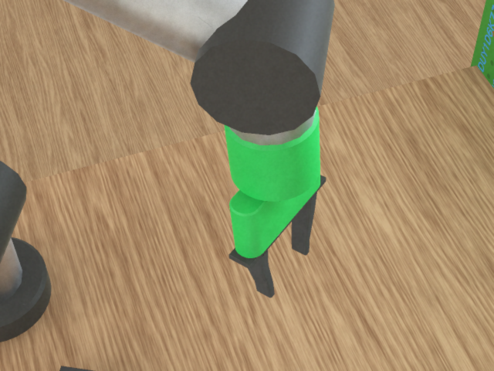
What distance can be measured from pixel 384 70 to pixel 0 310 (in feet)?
4.965

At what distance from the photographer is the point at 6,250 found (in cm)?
90.8

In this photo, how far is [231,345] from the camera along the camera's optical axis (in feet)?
3.111

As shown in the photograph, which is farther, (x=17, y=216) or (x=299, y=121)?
(x=17, y=216)

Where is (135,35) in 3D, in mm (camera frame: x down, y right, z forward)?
(-382, -285, 2365)

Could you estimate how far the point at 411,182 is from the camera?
1.085 meters

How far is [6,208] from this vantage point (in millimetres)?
874

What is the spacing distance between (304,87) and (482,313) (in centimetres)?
45.0

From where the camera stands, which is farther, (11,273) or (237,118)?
(11,273)

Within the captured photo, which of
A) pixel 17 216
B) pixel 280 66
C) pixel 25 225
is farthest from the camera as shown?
pixel 25 225

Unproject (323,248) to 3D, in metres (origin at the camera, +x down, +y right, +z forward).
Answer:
(0.070, 0.085, 1.025)

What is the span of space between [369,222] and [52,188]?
37.0 centimetres

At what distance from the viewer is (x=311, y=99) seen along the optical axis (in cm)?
63.0

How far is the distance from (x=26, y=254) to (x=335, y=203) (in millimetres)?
350

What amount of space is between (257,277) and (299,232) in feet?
0.214

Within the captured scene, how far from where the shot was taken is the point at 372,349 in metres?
0.943

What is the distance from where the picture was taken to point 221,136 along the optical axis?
1135 mm

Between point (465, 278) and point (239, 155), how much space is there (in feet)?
1.292

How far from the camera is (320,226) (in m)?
1.045

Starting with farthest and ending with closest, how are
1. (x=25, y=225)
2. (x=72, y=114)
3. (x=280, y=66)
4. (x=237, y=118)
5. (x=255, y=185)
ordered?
(x=72, y=114) > (x=25, y=225) > (x=255, y=185) > (x=237, y=118) > (x=280, y=66)

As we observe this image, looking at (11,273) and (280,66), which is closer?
(280,66)

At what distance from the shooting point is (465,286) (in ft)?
3.251

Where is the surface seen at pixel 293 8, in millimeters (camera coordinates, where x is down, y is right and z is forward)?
(-120, 32, 626)
